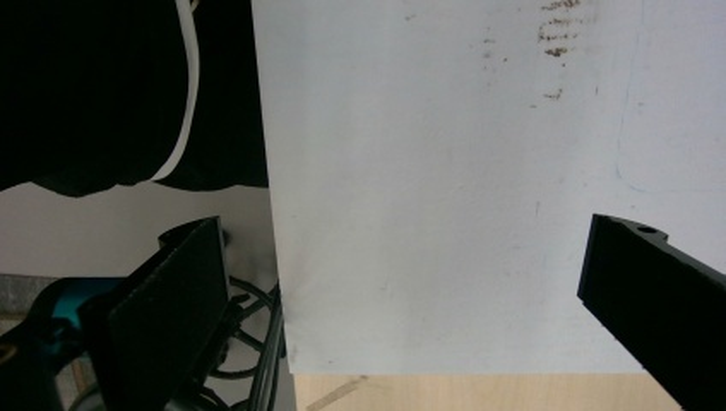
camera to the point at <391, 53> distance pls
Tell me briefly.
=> Looks like 0.295m.
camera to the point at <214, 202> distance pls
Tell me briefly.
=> Looks like 1.043m.
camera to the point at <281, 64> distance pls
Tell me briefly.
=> Looks like 0.298m.
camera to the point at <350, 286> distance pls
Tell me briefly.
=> Looks like 0.357m.
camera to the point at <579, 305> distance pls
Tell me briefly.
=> Looks like 0.359m.
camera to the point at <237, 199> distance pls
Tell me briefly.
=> Looks like 1.039m.
